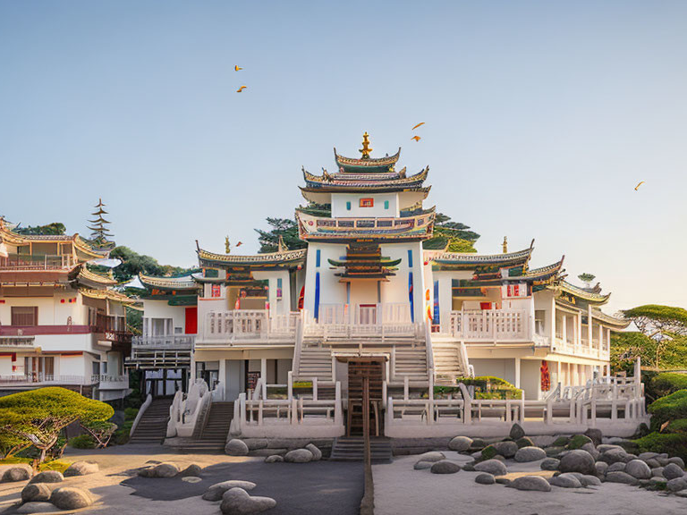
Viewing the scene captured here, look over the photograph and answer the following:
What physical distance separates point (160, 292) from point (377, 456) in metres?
20.8

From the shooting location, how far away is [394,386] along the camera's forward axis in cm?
2317

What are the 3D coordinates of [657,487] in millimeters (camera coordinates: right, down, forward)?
(6614, 4847, 15660)

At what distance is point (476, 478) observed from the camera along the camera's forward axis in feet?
55.6

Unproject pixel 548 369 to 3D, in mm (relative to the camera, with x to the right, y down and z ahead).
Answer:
(10088, 5519, 36800)

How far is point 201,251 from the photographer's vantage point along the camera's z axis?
34.8m

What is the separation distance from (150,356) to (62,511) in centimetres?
1908

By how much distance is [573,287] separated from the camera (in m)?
40.9

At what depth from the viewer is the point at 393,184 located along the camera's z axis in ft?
116

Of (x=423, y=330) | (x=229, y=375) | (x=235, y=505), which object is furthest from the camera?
(x=229, y=375)

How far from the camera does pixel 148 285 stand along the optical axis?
125 ft

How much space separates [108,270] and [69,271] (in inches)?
570

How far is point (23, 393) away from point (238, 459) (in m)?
6.02

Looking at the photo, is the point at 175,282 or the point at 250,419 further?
the point at 175,282

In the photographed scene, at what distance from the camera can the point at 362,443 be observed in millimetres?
21464

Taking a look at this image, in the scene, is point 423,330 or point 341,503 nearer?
point 341,503

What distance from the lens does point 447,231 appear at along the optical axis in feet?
179

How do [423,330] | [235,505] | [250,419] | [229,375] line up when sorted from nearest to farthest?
[235,505] → [250,419] → [423,330] → [229,375]

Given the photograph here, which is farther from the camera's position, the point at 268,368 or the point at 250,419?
the point at 268,368

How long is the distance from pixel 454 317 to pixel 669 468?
13.9 m

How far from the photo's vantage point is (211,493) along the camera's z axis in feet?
53.4

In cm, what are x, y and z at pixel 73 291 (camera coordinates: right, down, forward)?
(-1355, 173, 3866)

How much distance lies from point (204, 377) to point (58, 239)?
484 inches
